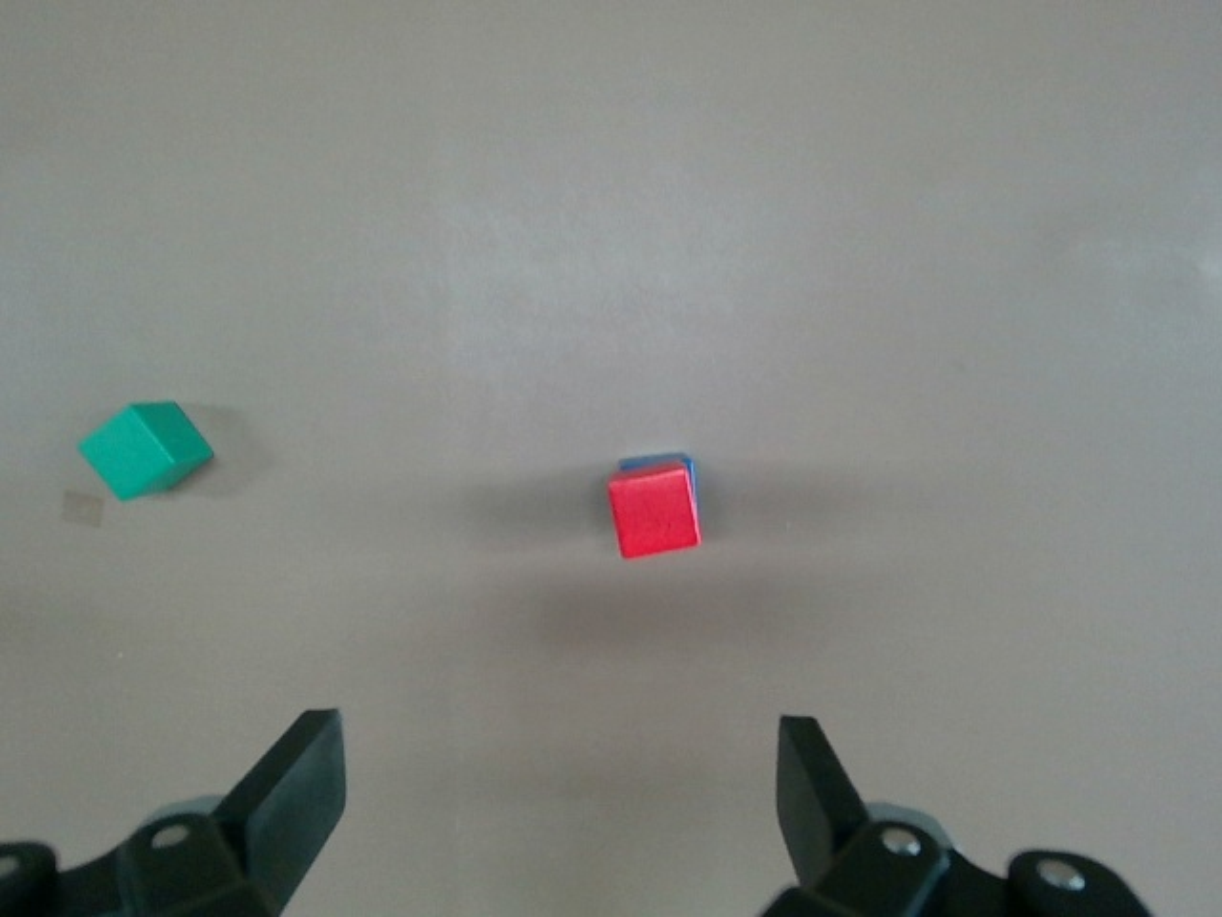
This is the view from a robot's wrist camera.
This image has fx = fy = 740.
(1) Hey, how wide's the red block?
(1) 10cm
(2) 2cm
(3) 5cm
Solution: 3
